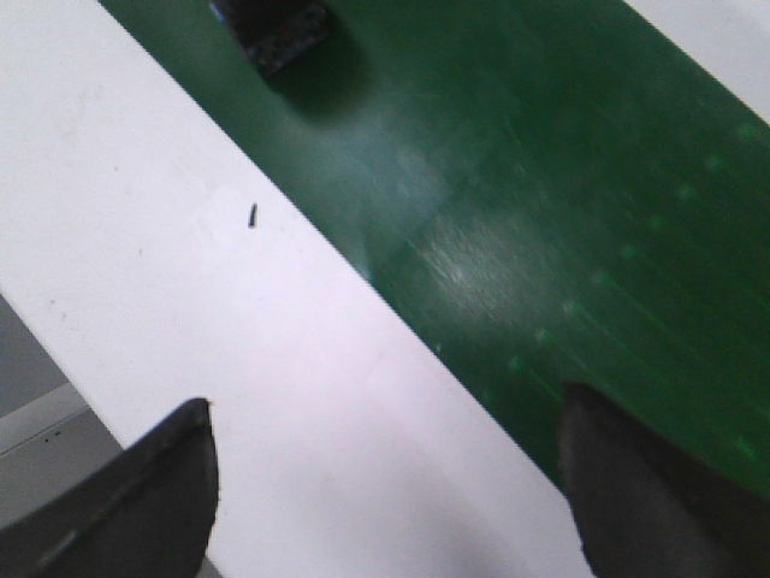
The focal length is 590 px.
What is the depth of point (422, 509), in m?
0.293
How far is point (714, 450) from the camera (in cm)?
21.4
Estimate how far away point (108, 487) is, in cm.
8.2
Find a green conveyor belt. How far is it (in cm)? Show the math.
Position in the image: (538, 180)
Edges: (385, 297), (661, 35)
Span in pixels = sqrt((661 - 385)^2 + (297 - 35)^2) = 381 px
Real span: about 14.8 cm
Distance = focal length * real span / span in pixels = 590 * 14.8 / 381 = 22.9 cm
